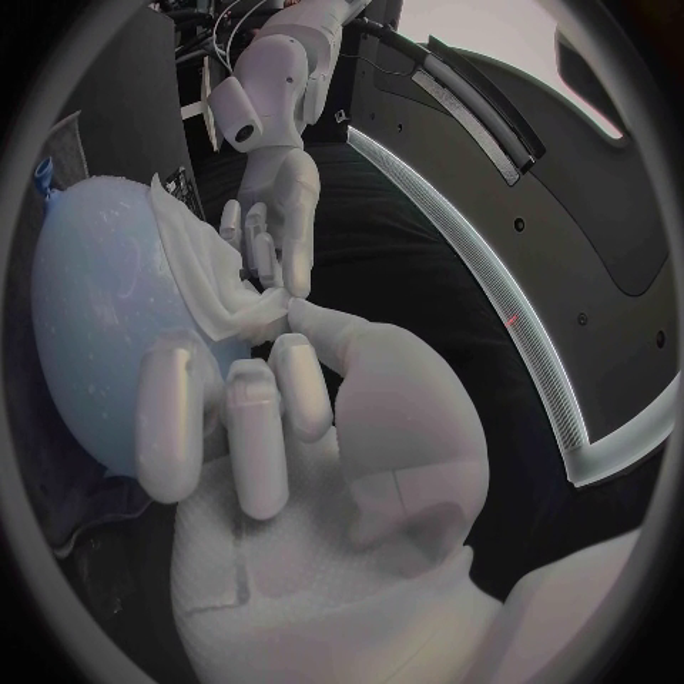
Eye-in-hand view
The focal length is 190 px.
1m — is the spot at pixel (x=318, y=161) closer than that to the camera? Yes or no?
no

